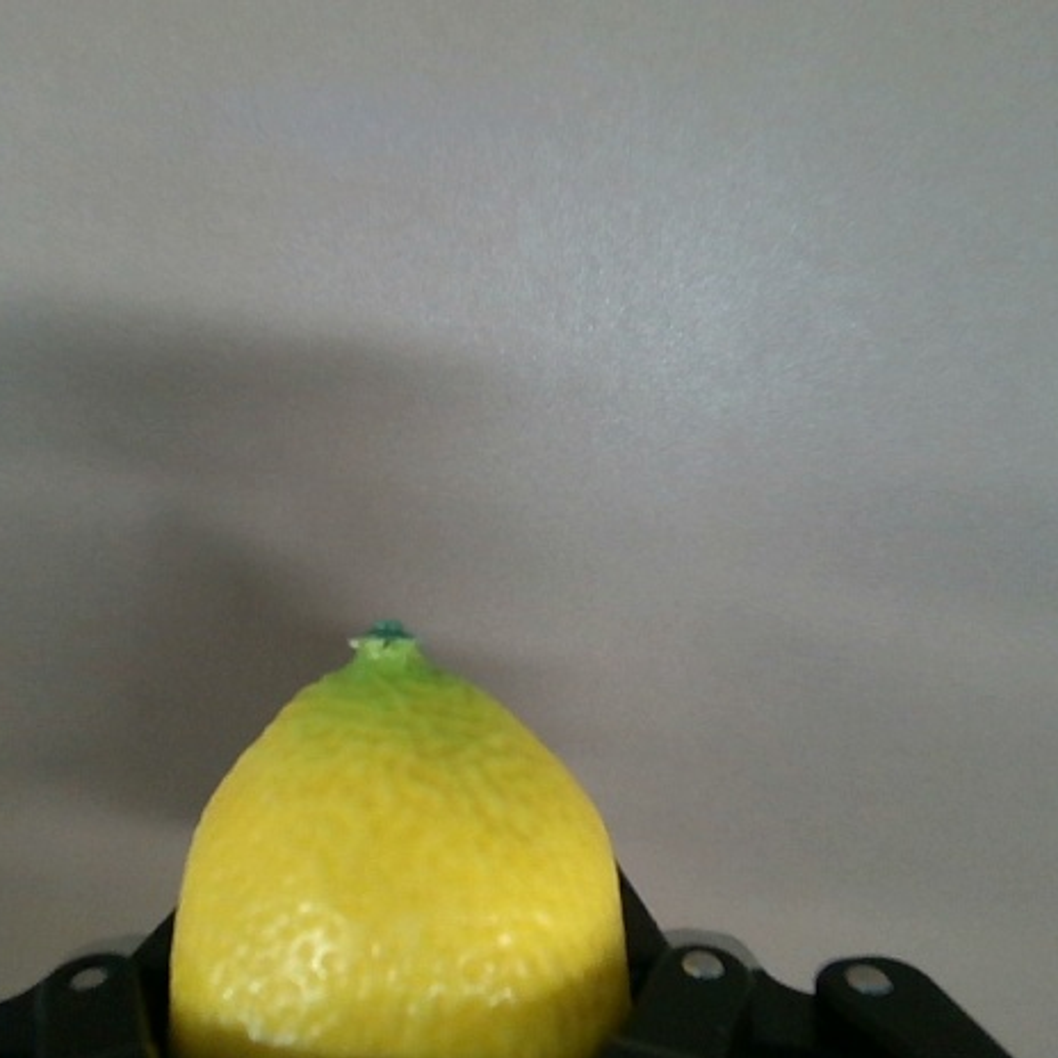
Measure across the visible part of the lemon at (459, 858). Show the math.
Actual size: about 5.7 cm
Endpoints: (188, 858), (612, 858)
Size in the image = 612 - 188 = 424 px
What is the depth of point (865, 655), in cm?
24.2
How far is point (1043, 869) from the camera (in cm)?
26.0
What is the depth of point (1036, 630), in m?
0.242
